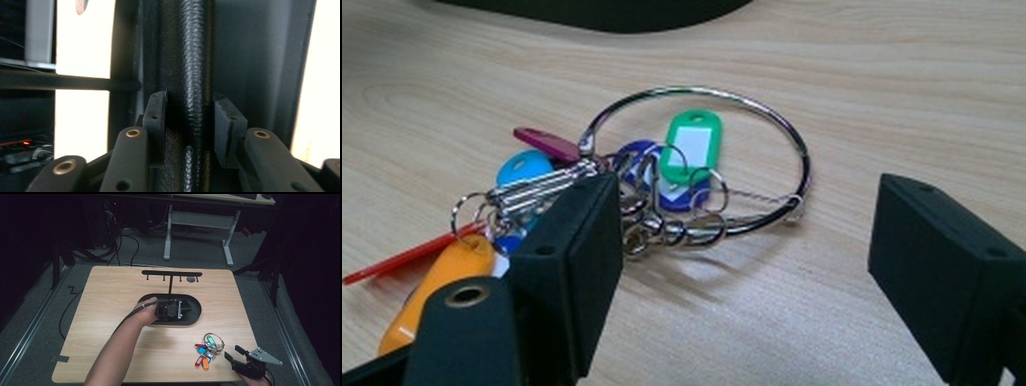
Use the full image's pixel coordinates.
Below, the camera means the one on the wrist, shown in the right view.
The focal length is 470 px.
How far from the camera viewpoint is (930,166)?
6.54 inches

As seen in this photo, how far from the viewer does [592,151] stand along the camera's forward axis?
0.552ft

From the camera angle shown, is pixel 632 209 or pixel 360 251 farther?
pixel 360 251

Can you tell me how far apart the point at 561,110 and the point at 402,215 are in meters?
0.080

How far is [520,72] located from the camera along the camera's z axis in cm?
25.5

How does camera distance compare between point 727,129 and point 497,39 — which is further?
point 497,39

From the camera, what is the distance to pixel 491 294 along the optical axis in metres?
0.067

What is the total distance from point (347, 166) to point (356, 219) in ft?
0.138

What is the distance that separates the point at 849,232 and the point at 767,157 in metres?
0.046

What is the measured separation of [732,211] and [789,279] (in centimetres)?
3.3

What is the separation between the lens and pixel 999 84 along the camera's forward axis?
0.191 m

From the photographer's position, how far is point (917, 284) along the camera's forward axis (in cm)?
8.2

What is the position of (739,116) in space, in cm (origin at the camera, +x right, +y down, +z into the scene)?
(2.5, -3.3, 20.2)

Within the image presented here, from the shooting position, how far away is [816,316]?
134 millimetres

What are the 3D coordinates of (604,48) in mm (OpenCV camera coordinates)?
(-43, -80, 260)

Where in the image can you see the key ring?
(686, 168)

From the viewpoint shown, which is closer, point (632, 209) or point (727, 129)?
point (632, 209)

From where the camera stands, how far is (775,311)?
13.7 centimetres
